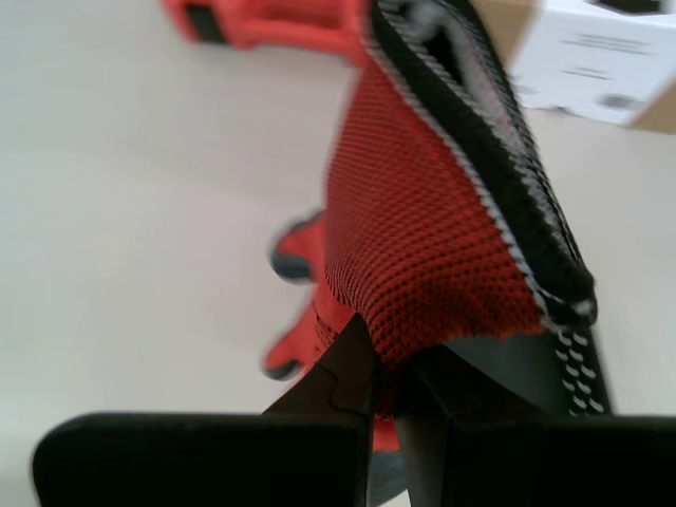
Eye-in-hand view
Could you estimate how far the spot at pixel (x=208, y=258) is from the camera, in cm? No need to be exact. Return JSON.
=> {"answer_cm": 36}
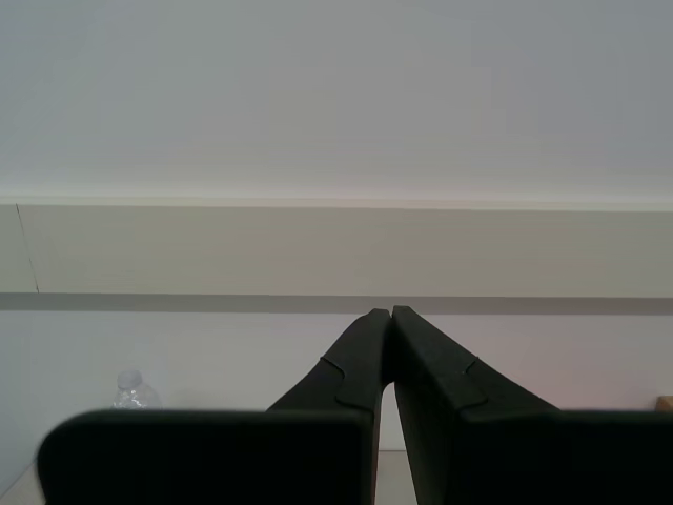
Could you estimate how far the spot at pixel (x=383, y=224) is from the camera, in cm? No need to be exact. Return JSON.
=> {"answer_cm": 37}
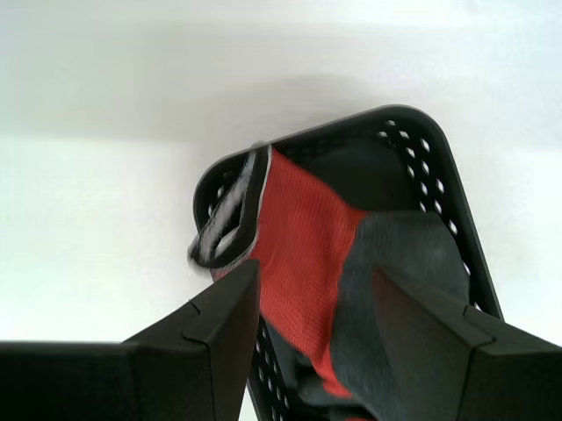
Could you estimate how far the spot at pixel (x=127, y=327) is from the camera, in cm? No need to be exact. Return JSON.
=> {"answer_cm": 24}
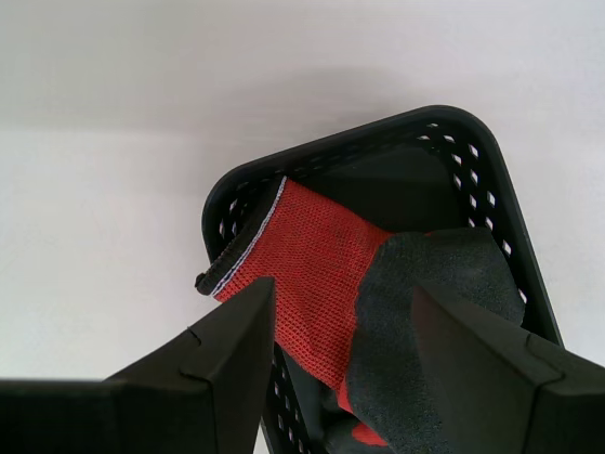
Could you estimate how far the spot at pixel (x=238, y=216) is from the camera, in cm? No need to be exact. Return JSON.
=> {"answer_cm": 21}
